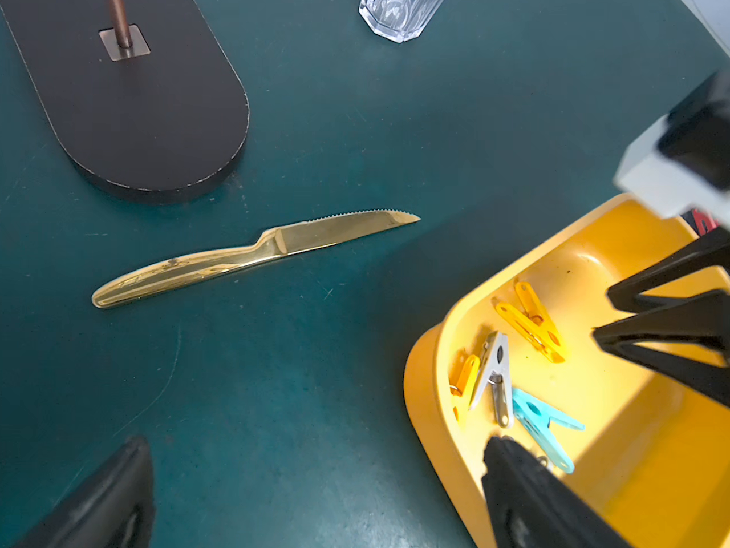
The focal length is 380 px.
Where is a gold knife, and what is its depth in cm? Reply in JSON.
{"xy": [282, 241], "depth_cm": 24.8}
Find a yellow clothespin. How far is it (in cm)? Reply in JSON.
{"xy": [533, 324], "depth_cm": 26.6}
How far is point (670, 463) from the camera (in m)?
0.24
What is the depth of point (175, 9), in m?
0.27
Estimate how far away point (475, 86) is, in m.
0.35
